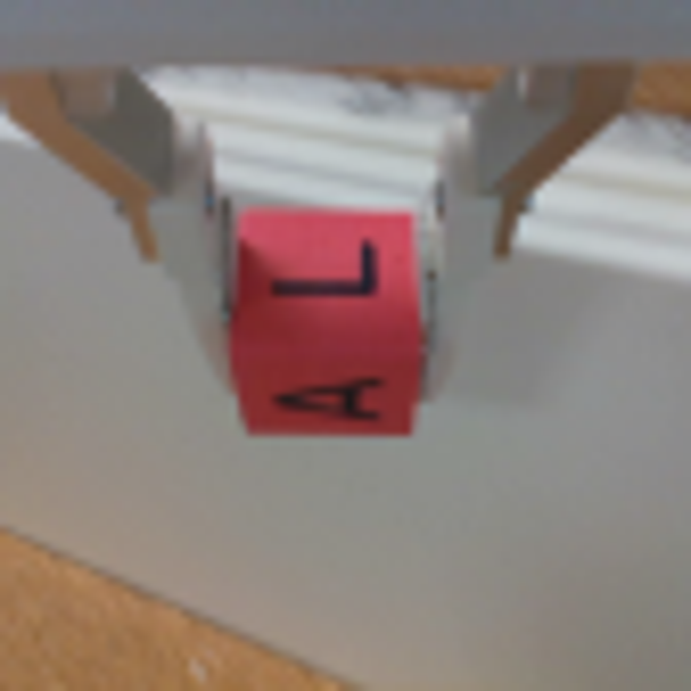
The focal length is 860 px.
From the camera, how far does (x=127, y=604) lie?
39.1 cm

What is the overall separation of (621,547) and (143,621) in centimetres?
22.4

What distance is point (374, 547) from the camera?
0.996ft

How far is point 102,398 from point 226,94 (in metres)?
0.120

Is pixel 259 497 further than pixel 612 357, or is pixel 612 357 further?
pixel 259 497

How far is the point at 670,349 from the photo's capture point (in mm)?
206

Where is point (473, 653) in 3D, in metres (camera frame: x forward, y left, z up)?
(0.318, -0.044, -0.113)

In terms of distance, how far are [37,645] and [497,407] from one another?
252 millimetres

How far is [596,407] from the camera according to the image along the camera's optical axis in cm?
22.6

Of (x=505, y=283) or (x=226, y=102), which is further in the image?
(x=226, y=102)

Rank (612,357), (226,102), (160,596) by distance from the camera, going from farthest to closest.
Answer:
(160,596)
(226,102)
(612,357)

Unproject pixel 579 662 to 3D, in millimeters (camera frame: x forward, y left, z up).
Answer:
(295, -76, -107)

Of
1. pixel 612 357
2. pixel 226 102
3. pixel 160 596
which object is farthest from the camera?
pixel 160 596

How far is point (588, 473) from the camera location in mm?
241

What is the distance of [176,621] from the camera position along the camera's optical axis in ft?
1.258

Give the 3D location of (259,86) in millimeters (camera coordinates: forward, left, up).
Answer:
(275, 30, 83)

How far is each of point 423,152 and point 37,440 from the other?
212 mm

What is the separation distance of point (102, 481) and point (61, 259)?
113 mm

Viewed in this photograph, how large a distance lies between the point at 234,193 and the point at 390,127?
0.163 feet

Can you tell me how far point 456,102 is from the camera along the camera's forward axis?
9.85 inches

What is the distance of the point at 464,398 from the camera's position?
0.244 m

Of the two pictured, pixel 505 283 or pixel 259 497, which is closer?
pixel 505 283

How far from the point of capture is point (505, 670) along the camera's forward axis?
315 millimetres
